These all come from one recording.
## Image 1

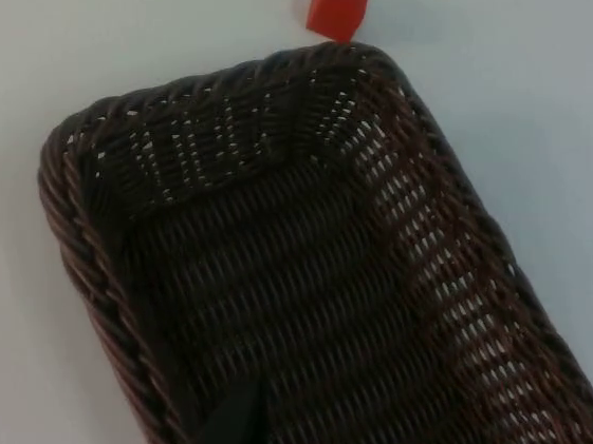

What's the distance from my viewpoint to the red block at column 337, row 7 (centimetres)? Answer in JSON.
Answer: {"estimate_cm": 40.2}
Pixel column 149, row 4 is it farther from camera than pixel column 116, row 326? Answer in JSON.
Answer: {"estimate": true}
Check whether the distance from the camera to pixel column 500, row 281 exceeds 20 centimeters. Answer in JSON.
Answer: {"estimate": true}
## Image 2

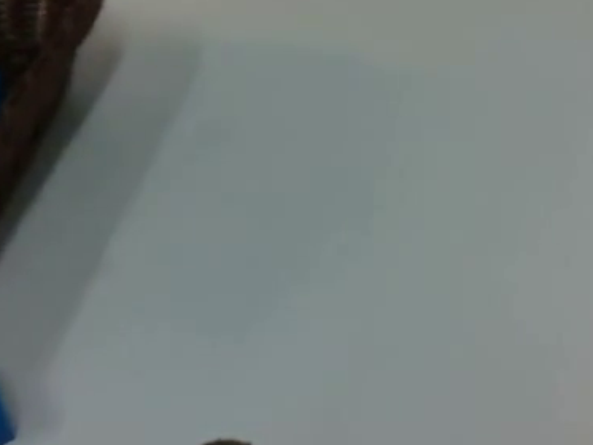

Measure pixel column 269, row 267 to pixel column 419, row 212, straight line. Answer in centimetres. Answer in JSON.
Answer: {"estimate_cm": 8.6}
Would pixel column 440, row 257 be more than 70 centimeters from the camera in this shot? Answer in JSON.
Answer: {"estimate": false}
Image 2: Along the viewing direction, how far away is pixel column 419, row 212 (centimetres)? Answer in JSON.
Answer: {"estimate_cm": 51.0}
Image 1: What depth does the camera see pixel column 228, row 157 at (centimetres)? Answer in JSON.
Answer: {"estimate_cm": 34.2}
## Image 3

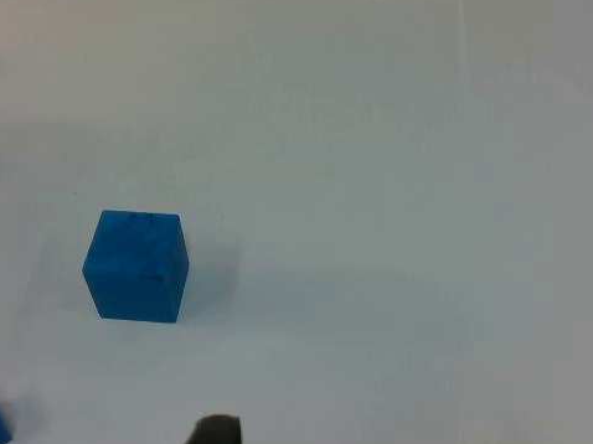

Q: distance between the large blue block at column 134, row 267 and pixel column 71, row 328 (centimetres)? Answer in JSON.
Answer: {"estimate_cm": 6.9}
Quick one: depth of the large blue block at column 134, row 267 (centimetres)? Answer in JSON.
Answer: {"estimate_cm": 43.5}
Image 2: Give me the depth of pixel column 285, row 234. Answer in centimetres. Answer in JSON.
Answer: {"estimate_cm": 50.4}
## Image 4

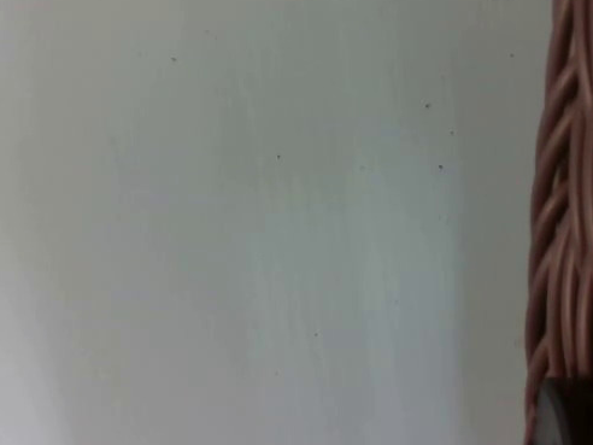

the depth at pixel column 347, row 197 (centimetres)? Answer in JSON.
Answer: {"estimate_cm": 23.7}
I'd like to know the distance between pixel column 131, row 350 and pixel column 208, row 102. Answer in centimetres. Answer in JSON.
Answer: {"estimate_cm": 7.7}
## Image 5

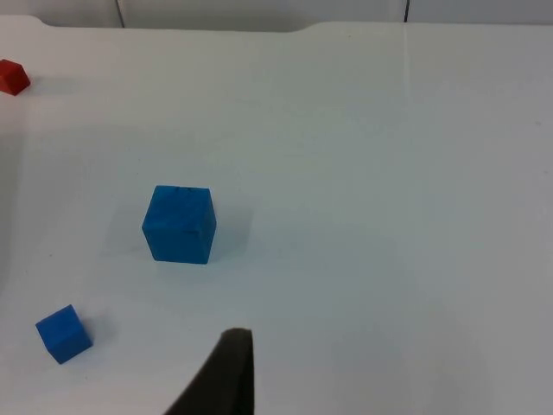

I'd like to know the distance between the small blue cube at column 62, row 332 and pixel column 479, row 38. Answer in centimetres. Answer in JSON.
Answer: {"estimate_cm": 60.0}
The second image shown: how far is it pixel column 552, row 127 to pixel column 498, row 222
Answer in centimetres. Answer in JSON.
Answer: {"estimate_cm": 8.0}
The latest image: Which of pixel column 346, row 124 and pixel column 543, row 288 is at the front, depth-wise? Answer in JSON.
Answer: {"estimate": "pixel column 543, row 288"}
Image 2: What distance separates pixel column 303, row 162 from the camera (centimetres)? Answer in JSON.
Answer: {"estimate_cm": 53.9}
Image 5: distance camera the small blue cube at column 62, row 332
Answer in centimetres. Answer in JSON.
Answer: {"estimate_cm": 40.3}
